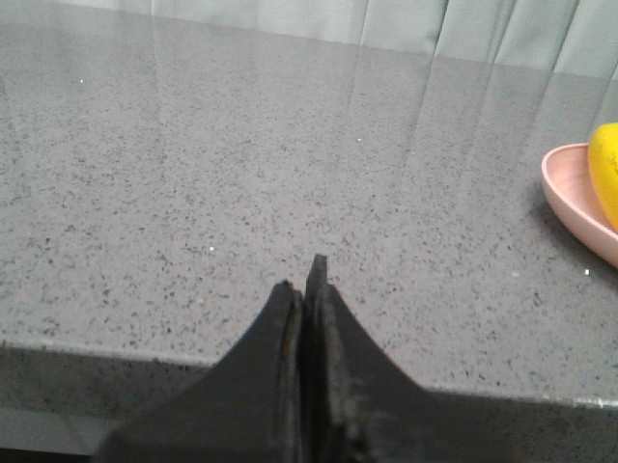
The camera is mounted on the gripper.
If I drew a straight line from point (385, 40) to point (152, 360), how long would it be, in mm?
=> It comes to 665 mm.
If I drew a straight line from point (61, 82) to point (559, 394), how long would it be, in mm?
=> It comes to 435 mm.
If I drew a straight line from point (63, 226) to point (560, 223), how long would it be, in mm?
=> It comes to 293 mm.
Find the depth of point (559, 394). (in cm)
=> Roughly 18.4 cm from the viewpoint.
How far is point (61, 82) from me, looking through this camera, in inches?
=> Looks like 16.6 in.
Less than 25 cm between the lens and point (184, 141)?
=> no
